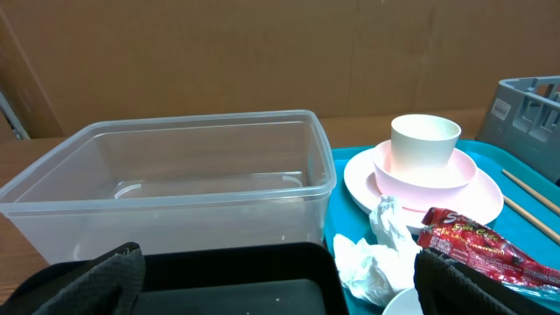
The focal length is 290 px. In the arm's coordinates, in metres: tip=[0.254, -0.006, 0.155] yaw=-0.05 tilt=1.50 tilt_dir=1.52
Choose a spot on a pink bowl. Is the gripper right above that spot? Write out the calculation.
Pink bowl: pixel (429, 171)
Going straight down, the gripper lands: below the image
Offset right in the image ~ 0.169 m
Offset up in the image ~ 0.214 m
Image right, in the arm's axes = (cos(yaw), sin(yaw)) = (cos(-0.05), sin(-0.05)) = (0.999, -0.050)
Image up, in the arm's axes = (-sin(yaw), cos(yaw)) = (0.050, 0.999)
Move = offset right * image right + offset up * image up = 0.169 * (0.999, -0.050) + 0.214 * (0.050, 0.999) = (0.180, 0.205) m
New position = tip + move = (0.254, -0.006) + (0.180, 0.205) = (0.434, 0.199) m
Length of the move = sqrt(0.180**2 + 0.205**2) = 0.273 m
Lined up (within 0.02 m)? 0.273 >= 0.02, so no
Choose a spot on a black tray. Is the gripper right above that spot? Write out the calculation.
Black tray: pixel (237, 280)
Going straight down, the gripper lands: below the image
Offset right in the image ~ -0.048 m
Offset up in the image ~ 0.111 m
Image right, in the arm's axes = (cos(yaw), sin(yaw)) = (cos(-0.05), sin(-0.05)) = (0.999, -0.050)
Image up, in the arm's axes = (-sin(yaw), cos(yaw)) = (0.050, 0.999)
Move = offset right * image right + offset up * image up = -0.048 * (0.999, -0.050) + 0.111 * (0.050, 0.999) = (-0.042, 0.113) m
New position = tip + move = (0.254, -0.006) + (-0.042, 0.113) = (0.212, 0.107) m
Length of the move = sqrt((-0.042)**2 + 0.113**2) = 0.121 m
Lined up (within 0.02 m)? 0.121 >= 0.02, so no
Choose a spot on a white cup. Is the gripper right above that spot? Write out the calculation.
White cup: pixel (424, 144)
Going straight down, the gripper lands: below the image
Offset right in the image ~ 0.157 m
Offset up in the image ~ 0.217 m
Image right, in the arm's axes = (cos(yaw), sin(yaw)) = (cos(-0.05), sin(-0.05)) = (0.999, -0.050)
Image up, in the arm's axes = (-sin(yaw), cos(yaw)) = (0.050, 0.999)
Move = offset right * image right + offset up * image up = 0.157 * (0.999, -0.050) + 0.217 * (0.050, 0.999) = (0.168, 0.209) m
New position = tip + move = (0.254, -0.006) + (0.168, 0.209) = (0.422, 0.203) m
Length of the move = sqrt(0.168**2 + 0.209**2) = 0.268 m
Lined up (within 0.02 m)? 0.268 >= 0.02, so no
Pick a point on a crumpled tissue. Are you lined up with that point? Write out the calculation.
Crumpled tissue: pixel (376, 255)
Going straight down, the gripper lands: below the image
Offset right in the image ~ 0.078 m
Offset up in the image ~ 0.104 m
Image right, in the arm's axes = (cos(yaw), sin(yaw)) = (cos(-0.05), sin(-0.05)) = (0.999, -0.050)
Image up, in the arm's axes = (-sin(yaw), cos(yaw)) = (0.050, 0.999)
Move = offset right * image right + offset up * image up = 0.078 * (0.999, -0.050) + 0.104 * (0.050, 0.999) = (0.083, 0.100) m
New position = tip + move = (0.254, -0.006) + (0.083, 0.100) = (0.337, 0.094) m
Length of the move = sqrt(0.083**2 + 0.100**2) = 0.130 m
Lined up (within 0.02 m)? 0.130 >= 0.02, so no
